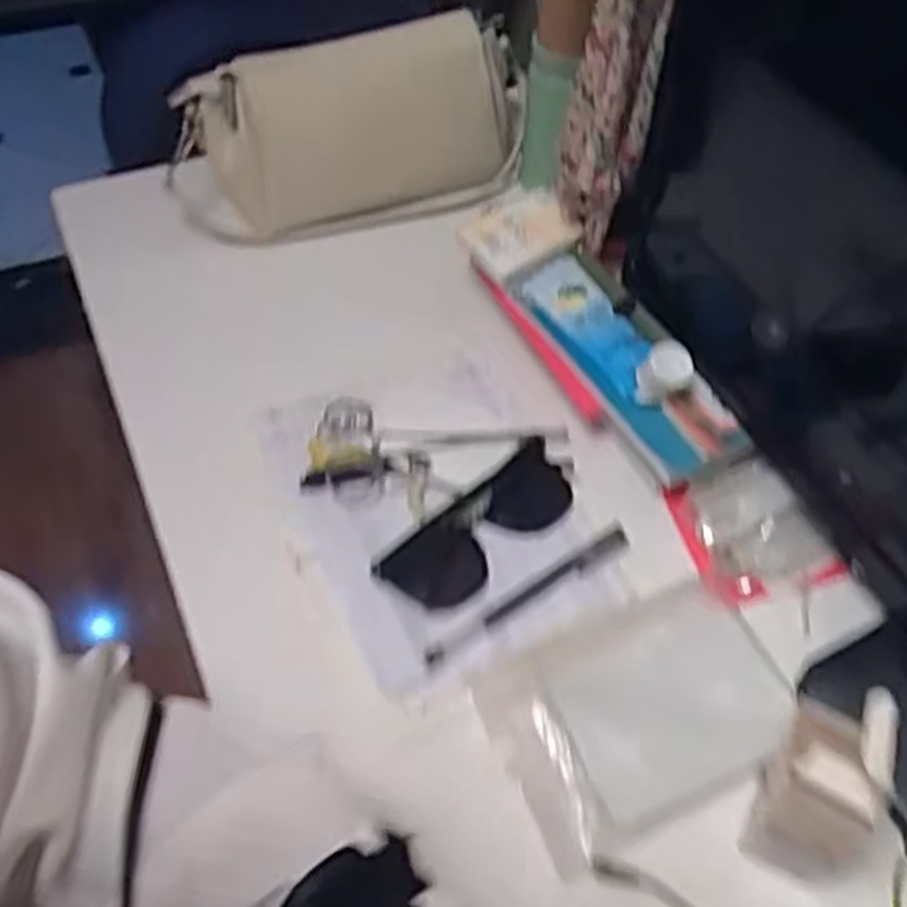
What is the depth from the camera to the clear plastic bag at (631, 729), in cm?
51.6
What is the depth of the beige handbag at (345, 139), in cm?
72.1
